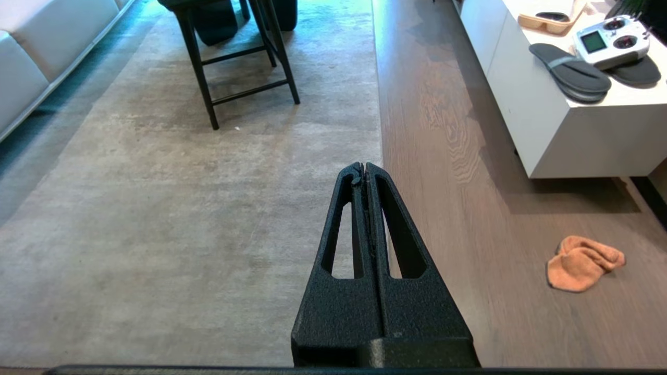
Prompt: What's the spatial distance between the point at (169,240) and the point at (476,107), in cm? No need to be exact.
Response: 139 centimeters.

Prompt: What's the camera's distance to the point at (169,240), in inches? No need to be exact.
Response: 47 inches.

